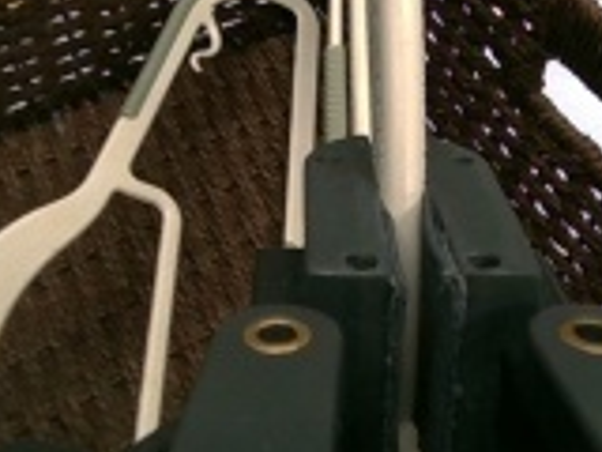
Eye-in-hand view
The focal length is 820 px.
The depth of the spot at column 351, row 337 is 8 centimetres.
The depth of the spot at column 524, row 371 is 7 centimetres.
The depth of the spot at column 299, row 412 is 6 centimetres.
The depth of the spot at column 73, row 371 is 30 centimetres.
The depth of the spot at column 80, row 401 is 29 centimetres.
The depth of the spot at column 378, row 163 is 9 centimetres.
